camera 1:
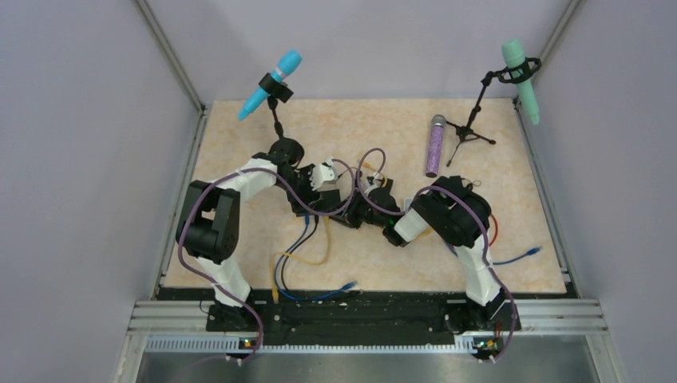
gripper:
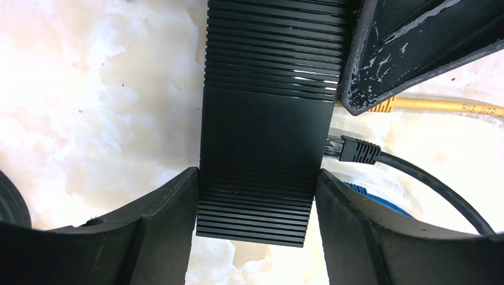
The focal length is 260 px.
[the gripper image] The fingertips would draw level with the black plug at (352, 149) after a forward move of 1.0 centimetres.
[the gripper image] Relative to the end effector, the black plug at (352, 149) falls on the right.
